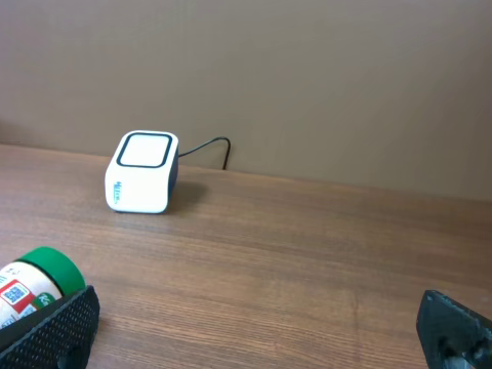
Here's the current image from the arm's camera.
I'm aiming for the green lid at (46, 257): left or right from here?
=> left
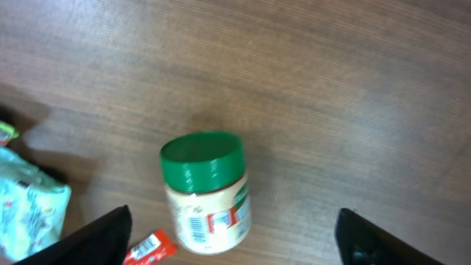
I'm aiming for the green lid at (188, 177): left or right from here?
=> left
